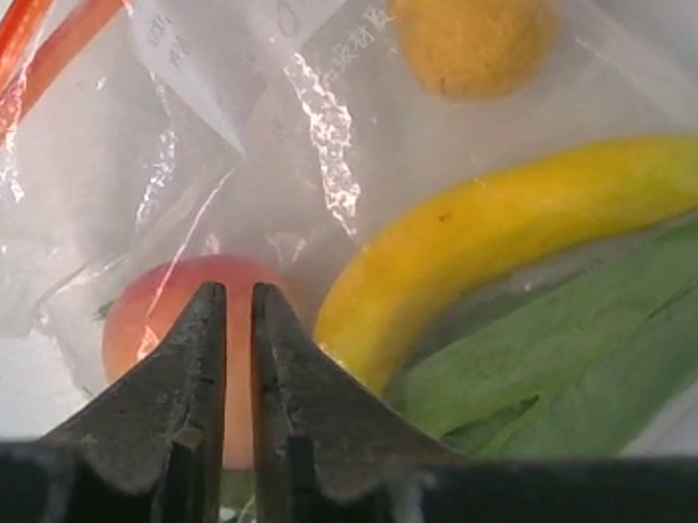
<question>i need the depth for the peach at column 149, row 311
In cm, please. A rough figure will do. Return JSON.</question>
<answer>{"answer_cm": 26}</answer>
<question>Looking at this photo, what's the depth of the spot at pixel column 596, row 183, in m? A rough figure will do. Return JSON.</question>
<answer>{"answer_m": 0.27}</answer>
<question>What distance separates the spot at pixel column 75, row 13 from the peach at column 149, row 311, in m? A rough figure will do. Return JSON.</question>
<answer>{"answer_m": 0.10}</answer>
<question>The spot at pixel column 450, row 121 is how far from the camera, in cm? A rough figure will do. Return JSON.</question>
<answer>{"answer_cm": 30}</answer>
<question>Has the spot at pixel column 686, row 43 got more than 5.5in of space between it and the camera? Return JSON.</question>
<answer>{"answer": true}</answer>
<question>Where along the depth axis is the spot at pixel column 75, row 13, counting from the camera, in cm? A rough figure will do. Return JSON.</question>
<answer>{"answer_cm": 24}</answer>
